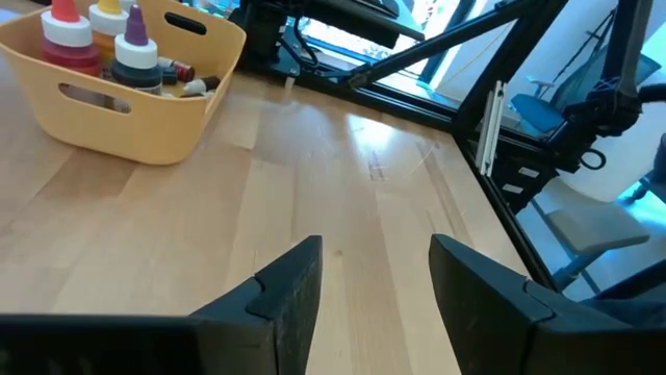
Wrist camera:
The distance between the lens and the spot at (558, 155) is 647 millimeters.
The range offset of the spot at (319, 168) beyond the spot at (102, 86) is 151 millimeters.
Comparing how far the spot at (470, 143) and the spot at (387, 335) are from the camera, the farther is the spot at (470, 143).
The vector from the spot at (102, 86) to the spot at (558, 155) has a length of 723 millimeters.
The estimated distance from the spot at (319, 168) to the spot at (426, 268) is 155 millimeters.
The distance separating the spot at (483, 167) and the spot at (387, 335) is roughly 356 millimeters.
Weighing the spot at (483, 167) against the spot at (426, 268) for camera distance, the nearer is the spot at (426, 268).
